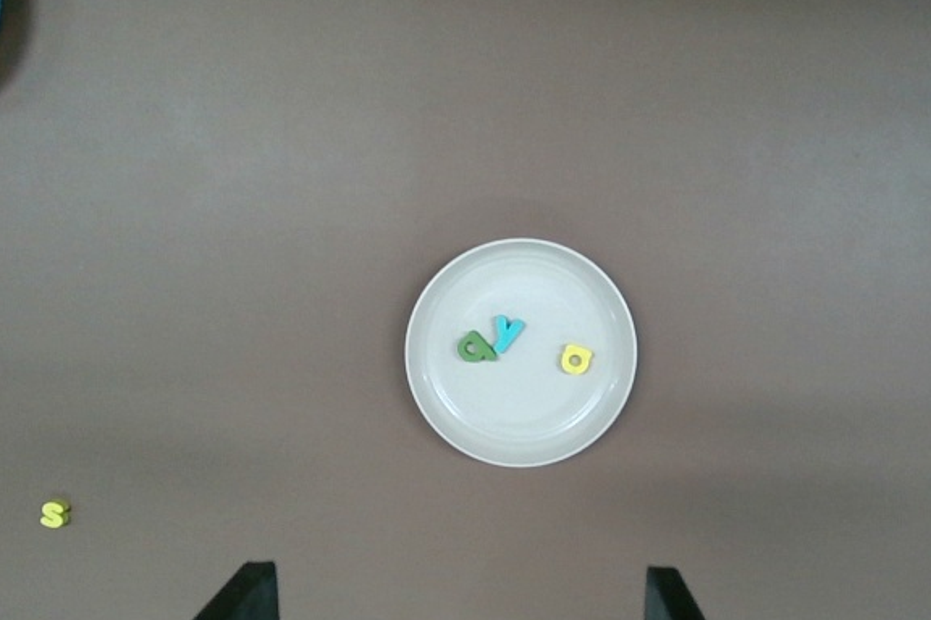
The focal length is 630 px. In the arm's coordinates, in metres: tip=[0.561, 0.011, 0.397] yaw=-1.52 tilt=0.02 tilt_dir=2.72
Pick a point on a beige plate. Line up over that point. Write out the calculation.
Beige plate: at (521, 278)
Spot straight below the gripper: (495, 362)
Error right in the image ≈ 0.023 m
Error up in the image ≈ 0.073 m
Image right, in the arm's axes = (cos(yaw), sin(yaw)) = (cos(-1.52), sin(-1.52)) = (0.051, -0.999)
Image up, in the arm's axes = (-sin(yaw), cos(yaw)) = (0.999, 0.051)
Move = error right · image right + error up · image up = 0.023 · (0.051, -0.999) + 0.073 · (0.999, 0.051) = (0.074, -0.019) m
Target = tip + move = (0.561, 0.011) + (0.074, -0.019) = (0.635, -0.008) m
Length of the move = √(0.074² + (-0.019)²) = 0.076 m
Lined up to begin with (within 0.02 m)? 0.076 ≥ 0.02, so no
